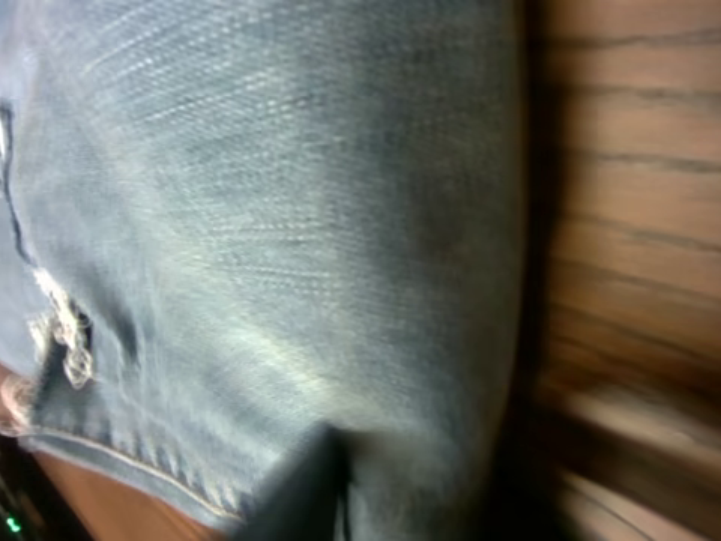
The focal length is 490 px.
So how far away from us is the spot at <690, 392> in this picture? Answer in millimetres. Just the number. 71
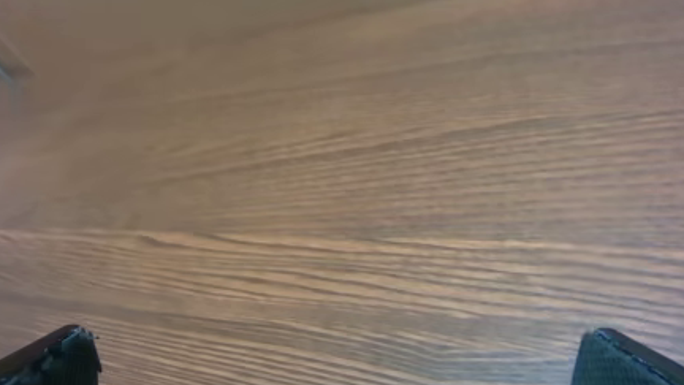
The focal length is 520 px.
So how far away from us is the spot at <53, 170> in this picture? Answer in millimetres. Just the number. 592
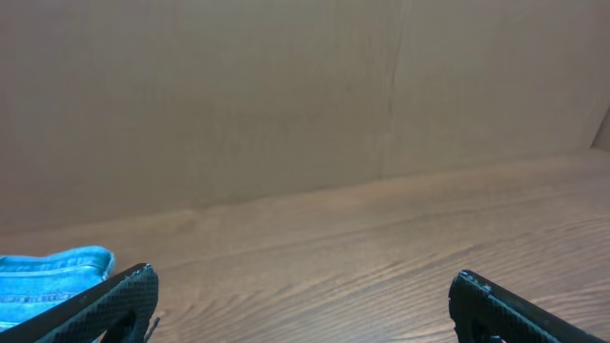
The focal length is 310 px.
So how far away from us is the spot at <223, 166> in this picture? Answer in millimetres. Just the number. 620
